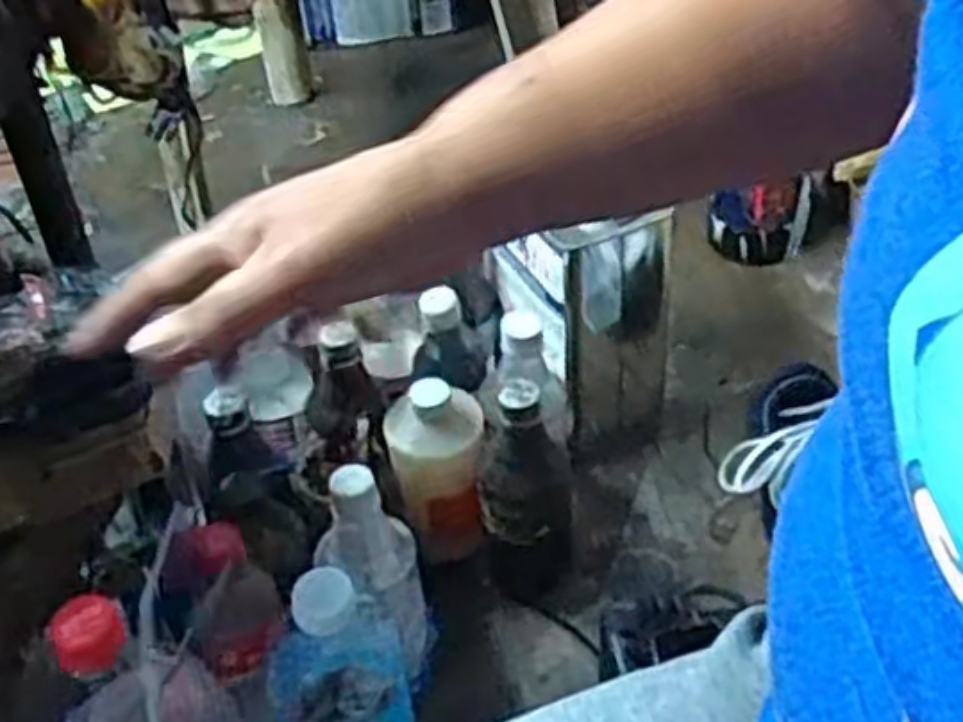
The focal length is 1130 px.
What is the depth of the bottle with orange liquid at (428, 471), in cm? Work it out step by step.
Edge pixels: (434, 378), (434, 564)
Physical size ≈ 14.1 cm
Size in pixels = 564 − 378 = 186 px
Distance from the camera = focal length × physical size / size in pixels = 1130 × 14.1 / 186 = 85.7 cm
